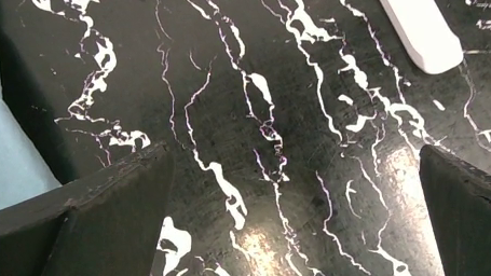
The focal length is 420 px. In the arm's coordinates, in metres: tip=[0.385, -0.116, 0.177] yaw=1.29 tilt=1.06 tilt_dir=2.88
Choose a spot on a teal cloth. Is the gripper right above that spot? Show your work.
Teal cloth: at (2, 169)
Spot straight below the gripper: (308, 169)
Offset right in the picture ≈ -0.212 m
Offset up in the picture ≈ -0.004 m
Picture right, in the arm's axes = (cos(yaw), sin(yaw)) = (cos(1.29), sin(1.29)) = (0.277, 0.961)
Picture up, in the arm's axes = (-sin(yaw), cos(yaw)) = (-0.961, 0.277)
Move = offset right * picture right + offset up * picture up = -0.212 * (0.277, 0.961) + (-0.004) * (-0.961, 0.277) = (-0.055, -0.205) m
New position = tip + move = (0.385, -0.116) + (-0.055, -0.205) = (0.330, -0.321) m
Distance to move = sqrt((-0.055)^2 + (-0.205)^2) = 0.212 m
Lined up (within 0.02 m)? 0.212 >= 0.02, so no
